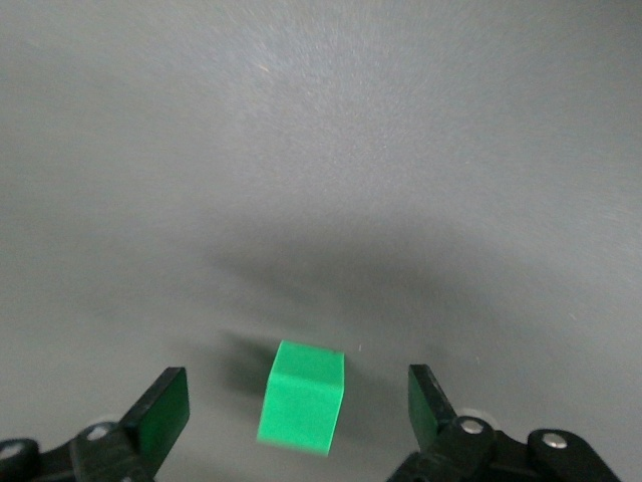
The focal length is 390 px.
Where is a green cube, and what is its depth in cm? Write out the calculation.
Location: (301, 398)
Edge pixels: (291, 447), (314, 347)
Span in pixels = sqrt((314 - 291)^2 + (447 - 347)^2) = 103 px
Physical span ≈ 4.7 cm
Depth = focal length * physical span / span in pixels = 390 * 4.7 / 103 = 17.8 cm
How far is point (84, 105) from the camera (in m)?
0.181
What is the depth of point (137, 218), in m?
0.191
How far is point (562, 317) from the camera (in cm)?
19.2
